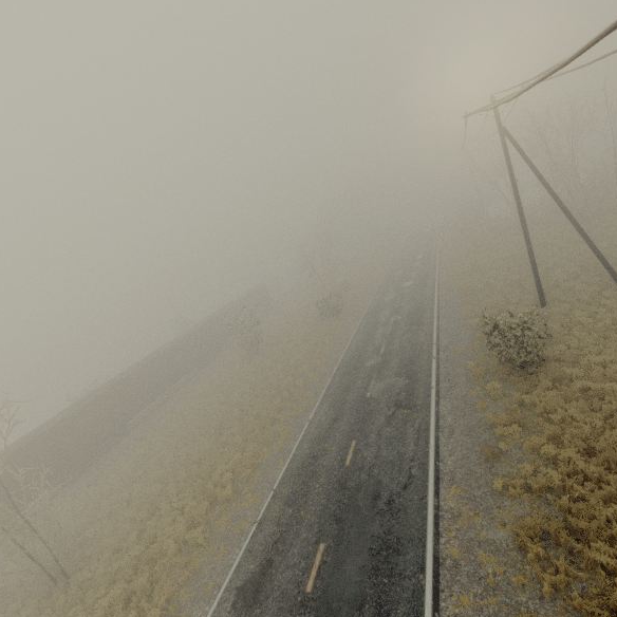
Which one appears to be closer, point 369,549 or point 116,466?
point 369,549

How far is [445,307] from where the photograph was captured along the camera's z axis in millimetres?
27165

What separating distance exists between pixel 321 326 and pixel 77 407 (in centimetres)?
2360

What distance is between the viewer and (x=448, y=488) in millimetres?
12076

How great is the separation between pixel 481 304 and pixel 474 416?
37.0 feet

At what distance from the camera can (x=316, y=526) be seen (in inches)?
502

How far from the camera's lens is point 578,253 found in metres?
25.5

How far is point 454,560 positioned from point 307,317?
1355 inches

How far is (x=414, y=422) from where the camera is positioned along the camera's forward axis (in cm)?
1586

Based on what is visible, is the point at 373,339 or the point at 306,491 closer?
the point at 306,491

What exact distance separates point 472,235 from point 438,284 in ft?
52.5

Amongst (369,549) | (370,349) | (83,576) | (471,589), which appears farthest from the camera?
(370,349)

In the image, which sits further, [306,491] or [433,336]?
[433,336]

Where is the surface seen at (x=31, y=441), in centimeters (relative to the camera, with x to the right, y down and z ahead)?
(-2008, 958, 2416)

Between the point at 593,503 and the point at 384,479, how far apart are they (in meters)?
6.34

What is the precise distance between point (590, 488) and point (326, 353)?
20.4m

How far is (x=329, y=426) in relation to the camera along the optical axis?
1848cm

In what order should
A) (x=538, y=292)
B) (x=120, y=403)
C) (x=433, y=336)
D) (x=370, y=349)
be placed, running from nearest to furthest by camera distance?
(x=538, y=292), (x=433, y=336), (x=370, y=349), (x=120, y=403)

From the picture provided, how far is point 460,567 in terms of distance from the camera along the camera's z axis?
9.72 metres

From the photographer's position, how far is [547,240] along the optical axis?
30.6 m

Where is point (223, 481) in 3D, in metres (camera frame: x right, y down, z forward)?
(-4.48, 9.04, 17.82)

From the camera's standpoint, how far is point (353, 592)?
10.1 metres
